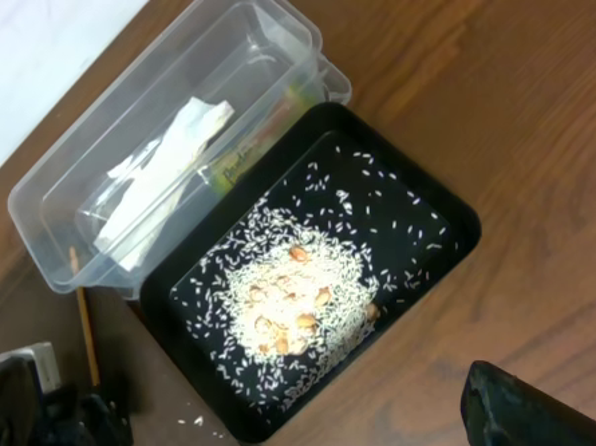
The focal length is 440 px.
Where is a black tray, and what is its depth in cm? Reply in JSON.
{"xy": [328, 135], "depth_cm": 42.8}
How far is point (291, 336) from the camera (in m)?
0.401
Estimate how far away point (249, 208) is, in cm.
44.2
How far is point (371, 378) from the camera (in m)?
0.373
